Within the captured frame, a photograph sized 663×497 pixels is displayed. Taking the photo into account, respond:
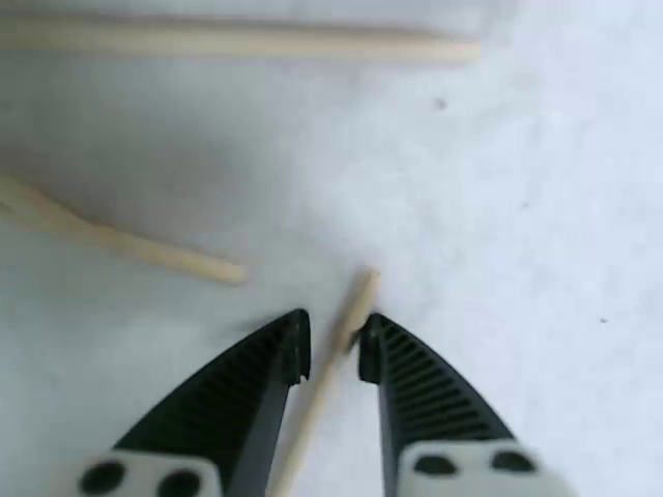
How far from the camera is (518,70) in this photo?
0.107 metres

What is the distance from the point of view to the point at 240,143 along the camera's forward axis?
0.367 ft

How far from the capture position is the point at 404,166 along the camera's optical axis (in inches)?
4.54

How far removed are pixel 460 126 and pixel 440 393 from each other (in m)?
0.061

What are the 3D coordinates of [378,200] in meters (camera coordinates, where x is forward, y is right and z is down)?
(0.119, 0.010, -0.012)

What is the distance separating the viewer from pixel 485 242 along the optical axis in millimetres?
125

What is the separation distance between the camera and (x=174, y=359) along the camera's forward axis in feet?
0.455

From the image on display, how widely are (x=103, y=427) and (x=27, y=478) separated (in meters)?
0.039

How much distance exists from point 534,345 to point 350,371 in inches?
2.19

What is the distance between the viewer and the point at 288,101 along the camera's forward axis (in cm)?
10.8

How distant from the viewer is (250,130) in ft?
0.363

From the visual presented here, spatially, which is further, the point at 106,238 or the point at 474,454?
the point at 106,238

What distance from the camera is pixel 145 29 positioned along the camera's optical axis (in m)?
0.100

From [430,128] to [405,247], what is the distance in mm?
32

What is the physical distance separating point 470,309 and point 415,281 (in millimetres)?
19

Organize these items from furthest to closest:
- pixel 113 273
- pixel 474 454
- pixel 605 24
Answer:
1. pixel 113 273
2. pixel 605 24
3. pixel 474 454

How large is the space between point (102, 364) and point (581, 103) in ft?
0.485

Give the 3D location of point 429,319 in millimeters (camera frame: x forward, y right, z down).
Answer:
(136, 26, 21)

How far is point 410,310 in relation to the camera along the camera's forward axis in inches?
5.29

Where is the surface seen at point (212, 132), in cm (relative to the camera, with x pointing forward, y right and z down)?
(11.1, -3.0, -2.8)

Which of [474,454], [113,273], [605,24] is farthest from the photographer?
[113,273]

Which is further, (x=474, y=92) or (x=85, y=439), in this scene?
(x=85, y=439)

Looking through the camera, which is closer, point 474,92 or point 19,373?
point 474,92
